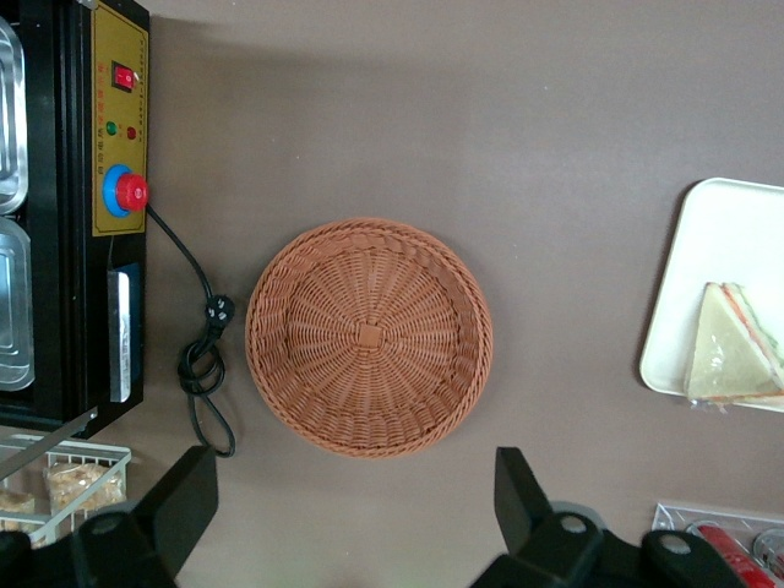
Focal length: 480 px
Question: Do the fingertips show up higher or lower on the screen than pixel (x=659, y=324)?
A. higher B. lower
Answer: B

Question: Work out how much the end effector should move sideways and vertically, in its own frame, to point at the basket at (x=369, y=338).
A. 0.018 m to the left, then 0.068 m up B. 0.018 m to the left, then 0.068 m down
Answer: B

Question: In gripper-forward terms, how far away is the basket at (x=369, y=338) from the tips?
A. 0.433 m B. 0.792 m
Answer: A

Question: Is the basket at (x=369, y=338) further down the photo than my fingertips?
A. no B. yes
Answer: A

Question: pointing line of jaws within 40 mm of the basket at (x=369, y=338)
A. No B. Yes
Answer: A

